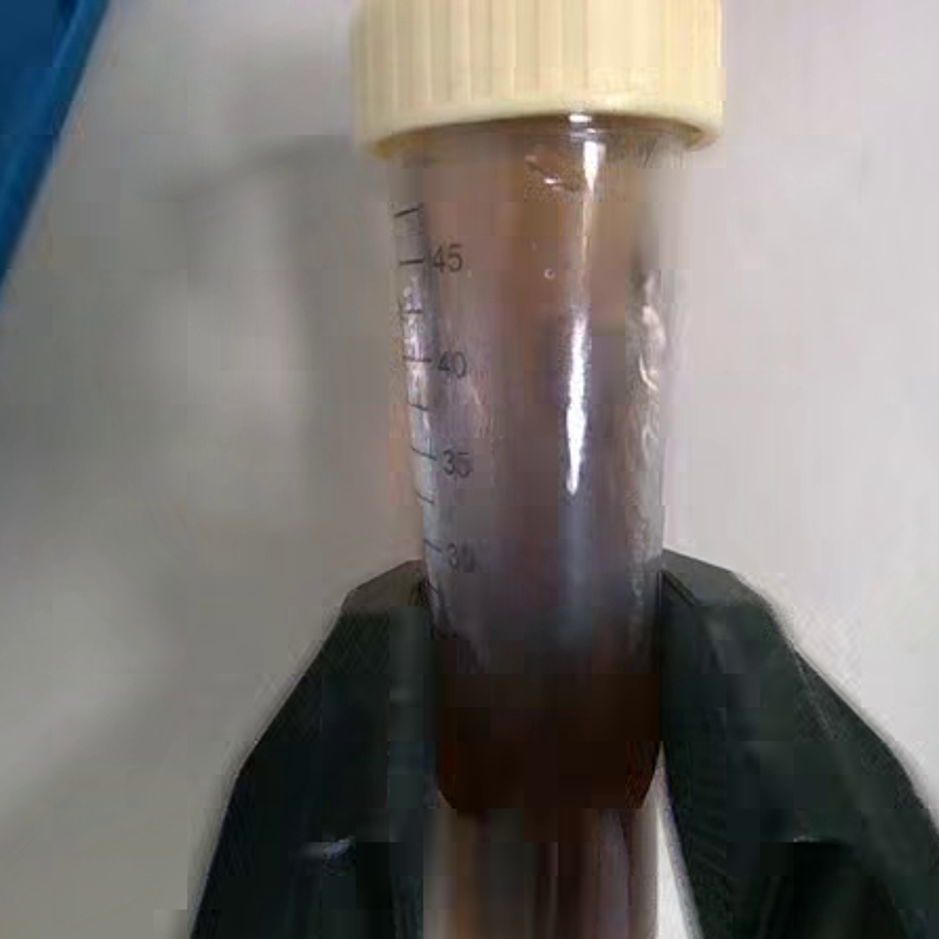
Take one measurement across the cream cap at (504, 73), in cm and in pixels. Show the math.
Real size ~ 3.2 cm
Edge pixels: (354, 73), (721, 73)
Apparent size = 721 - 354 = 367 px
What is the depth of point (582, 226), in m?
0.07
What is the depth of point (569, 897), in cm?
8.6
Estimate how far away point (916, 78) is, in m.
0.10
